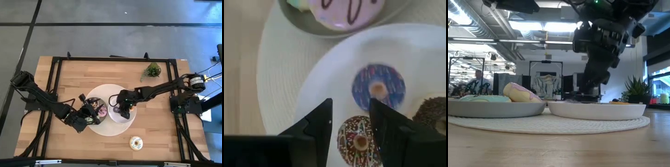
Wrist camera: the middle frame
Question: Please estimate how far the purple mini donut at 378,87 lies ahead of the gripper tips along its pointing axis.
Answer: ~3 centimeters.

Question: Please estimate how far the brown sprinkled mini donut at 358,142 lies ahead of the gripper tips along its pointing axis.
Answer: ~1 centimeter.

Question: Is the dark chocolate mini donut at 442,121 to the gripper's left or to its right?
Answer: Right.

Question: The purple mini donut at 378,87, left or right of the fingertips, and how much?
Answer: Right by 3 centimeters.

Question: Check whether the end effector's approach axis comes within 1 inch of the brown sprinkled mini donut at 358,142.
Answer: No.

